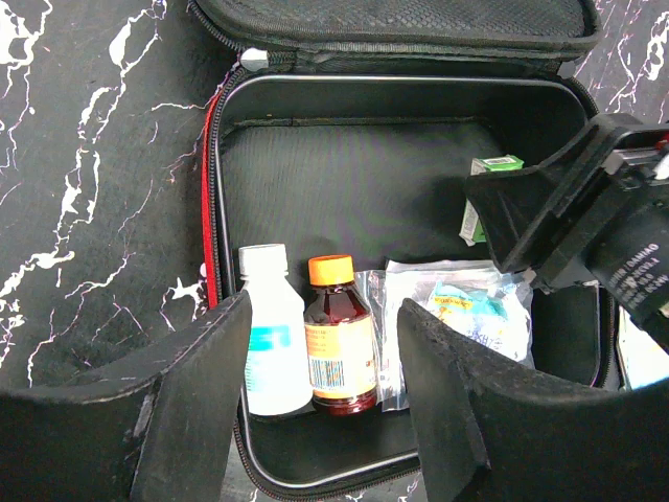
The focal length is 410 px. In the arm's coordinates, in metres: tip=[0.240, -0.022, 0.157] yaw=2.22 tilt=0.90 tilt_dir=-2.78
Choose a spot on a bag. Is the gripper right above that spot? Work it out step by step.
Bag: pixel (353, 112)
Where the gripper would land: (267, 280)
Gap right in the picture ≈ 0.062 m
Gap up in the picture ≈ 0.111 m
Picture right, in the arm's axes = (cos(yaw), sin(yaw)) = (cos(2.22), sin(2.22)) = (-0.605, 0.797)
Picture up, in the arm's axes = (-sin(yaw), cos(yaw)) = (-0.797, -0.605)
Move = gap right · picture right + gap up · picture up = 0.062 · (-0.605, 0.797) + 0.111 · (-0.797, -0.605) = (-0.126, -0.018) m
Target = tip + move = (0.240, -0.022) + (-0.126, -0.018) = (0.114, -0.040) m
Length of the move = √((-0.126)² + (-0.018)²) = 0.127 m
Lined up (within 0.02 m)? 0.127 ≥ 0.02, so no
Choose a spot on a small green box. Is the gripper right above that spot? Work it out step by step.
Small green box: pixel (473, 234)
Where the gripper would land: (267, 280)
Gap right in the picture ≈ 0.157 m
Gap up in the picture ≈ 0.029 m
Picture right, in the arm's axes = (cos(yaw), sin(yaw)) = (cos(2.22), sin(2.22)) = (-0.605, 0.797)
Picture up, in the arm's axes = (-sin(yaw), cos(yaw)) = (-0.797, -0.605)
Move = gap right · picture right + gap up · picture up = 0.157 · (-0.605, 0.797) + 0.029 · (-0.797, -0.605) = (-0.118, 0.108) m
Target = tip + move = (0.240, -0.022) + (-0.118, 0.108) = (0.122, 0.086) m
Length of the move = √((-0.118)² + 0.108²) = 0.160 m
Lined up (within 0.02 m)? 0.160 ≥ 0.02, so no
